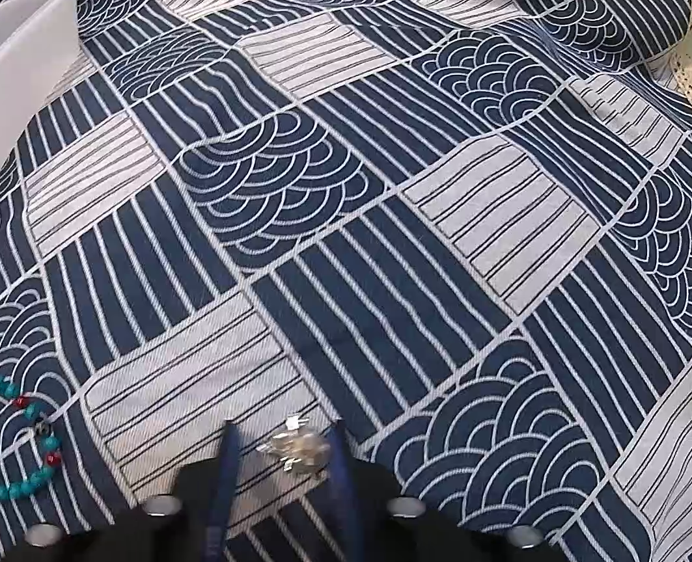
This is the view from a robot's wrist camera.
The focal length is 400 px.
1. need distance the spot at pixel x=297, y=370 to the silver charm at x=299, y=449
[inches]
I get 1.0 inches.
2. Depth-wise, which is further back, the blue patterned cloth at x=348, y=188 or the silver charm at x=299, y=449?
The blue patterned cloth is further away.
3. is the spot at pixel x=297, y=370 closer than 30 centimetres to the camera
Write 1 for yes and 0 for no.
1
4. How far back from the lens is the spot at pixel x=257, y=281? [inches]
Estimated at 5.7 inches.
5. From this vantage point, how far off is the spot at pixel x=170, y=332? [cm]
The camera is 13.5 centimetres from the spot at pixel x=170, y=332.
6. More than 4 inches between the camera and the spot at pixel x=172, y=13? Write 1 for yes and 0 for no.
1
